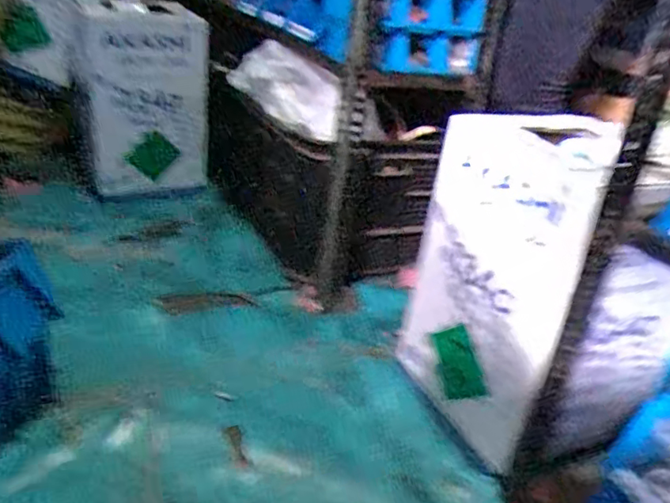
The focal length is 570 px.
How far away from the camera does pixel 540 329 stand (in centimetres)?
64.3

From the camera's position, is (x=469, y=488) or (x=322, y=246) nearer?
(x=469, y=488)

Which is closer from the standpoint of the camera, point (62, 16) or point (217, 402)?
point (217, 402)

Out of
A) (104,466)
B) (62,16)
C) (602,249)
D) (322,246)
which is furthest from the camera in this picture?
(62,16)

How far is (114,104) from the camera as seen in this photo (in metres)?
1.27

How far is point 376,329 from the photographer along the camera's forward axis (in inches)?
40.12

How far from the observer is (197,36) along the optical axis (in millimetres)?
1266

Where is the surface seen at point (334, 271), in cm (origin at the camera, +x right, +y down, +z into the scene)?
(-0.1, 4.0, 114.7)

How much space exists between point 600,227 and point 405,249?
0.63m

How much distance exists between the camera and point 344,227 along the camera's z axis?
3.700 feet

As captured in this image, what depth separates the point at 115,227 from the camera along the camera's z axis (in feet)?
4.32

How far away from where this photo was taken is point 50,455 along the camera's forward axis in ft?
2.26

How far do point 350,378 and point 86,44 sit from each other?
0.92 m

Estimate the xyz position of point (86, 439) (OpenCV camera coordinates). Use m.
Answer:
(-0.312, 0.236, 0.721)

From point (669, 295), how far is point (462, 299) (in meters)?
0.25

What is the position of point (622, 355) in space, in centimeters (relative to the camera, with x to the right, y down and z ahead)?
(36.6, 13.2, 71.5)

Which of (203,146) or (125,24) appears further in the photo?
(203,146)

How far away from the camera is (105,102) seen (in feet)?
4.19

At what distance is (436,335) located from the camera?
827 mm

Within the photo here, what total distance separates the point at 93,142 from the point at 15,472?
2.856 ft

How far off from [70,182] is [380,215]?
75.1cm

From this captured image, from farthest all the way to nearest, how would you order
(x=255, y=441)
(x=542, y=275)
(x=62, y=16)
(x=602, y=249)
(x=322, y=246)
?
(x=62, y=16) > (x=322, y=246) > (x=255, y=441) > (x=542, y=275) > (x=602, y=249)

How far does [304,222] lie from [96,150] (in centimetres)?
56.6
